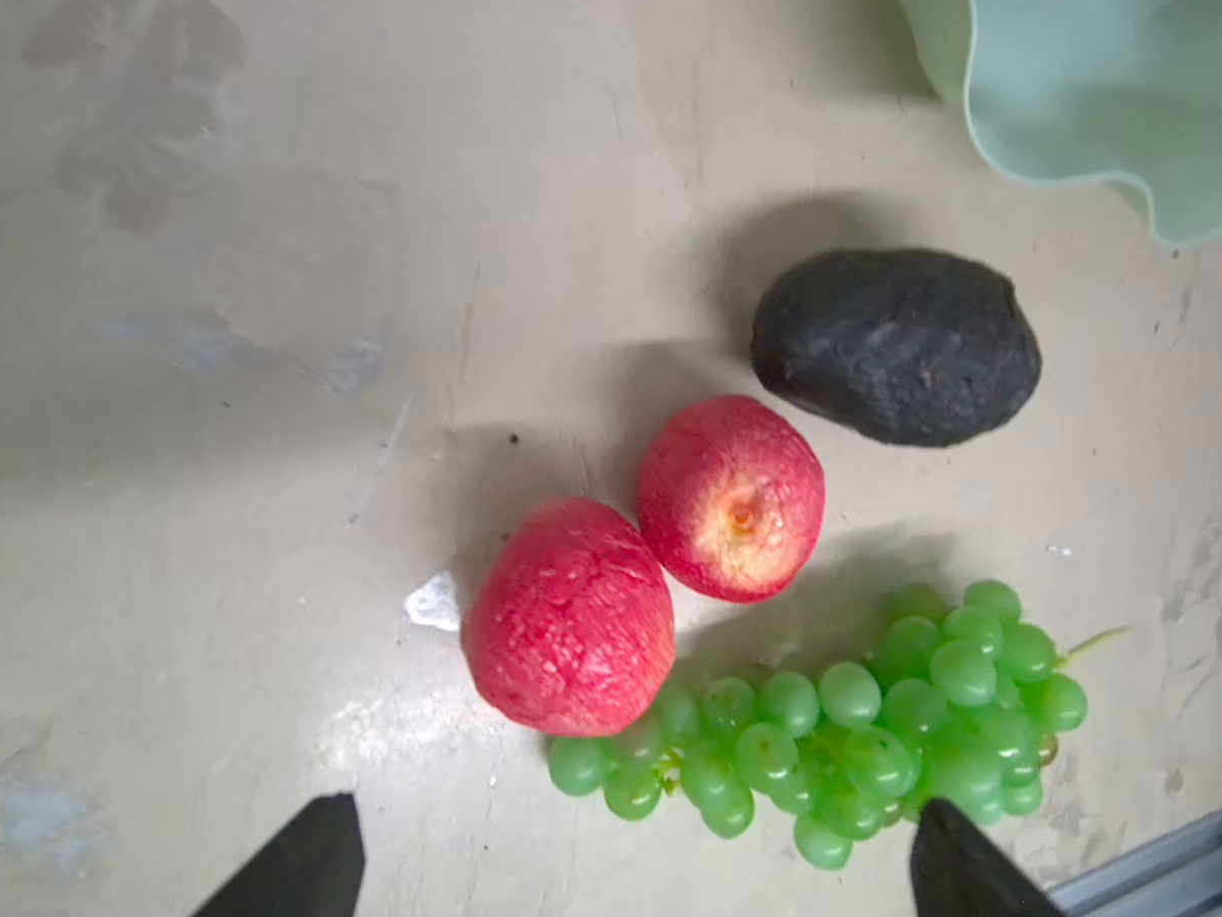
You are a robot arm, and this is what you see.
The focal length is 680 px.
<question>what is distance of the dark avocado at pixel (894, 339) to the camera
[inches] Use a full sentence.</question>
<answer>The dark avocado at pixel (894, 339) is at a depth of 7.4 in.</answer>
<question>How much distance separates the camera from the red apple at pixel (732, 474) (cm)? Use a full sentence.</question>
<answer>Along the camera's viewing axis, the red apple at pixel (732, 474) is 18.0 cm out.</answer>
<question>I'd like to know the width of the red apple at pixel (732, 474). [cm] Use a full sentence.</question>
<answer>The real width of the red apple at pixel (732, 474) is roughly 5.2 cm.</answer>
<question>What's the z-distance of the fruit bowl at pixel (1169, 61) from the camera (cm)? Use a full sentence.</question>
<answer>Seen from the camera, the fruit bowl at pixel (1169, 61) lies at a depth of 25.8 cm.</answer>
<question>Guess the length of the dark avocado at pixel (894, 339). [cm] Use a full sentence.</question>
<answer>The true length of the dark avocado at pixel (894, 339), not its pixel size, is 8.2 cm.</answer>
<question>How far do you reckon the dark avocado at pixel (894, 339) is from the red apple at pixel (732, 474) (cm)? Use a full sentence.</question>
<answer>The red apple at pixel (732, 474) lies at a distance from the dark avocado at pixel (894, 339) of about 5.9 cm.</answer>
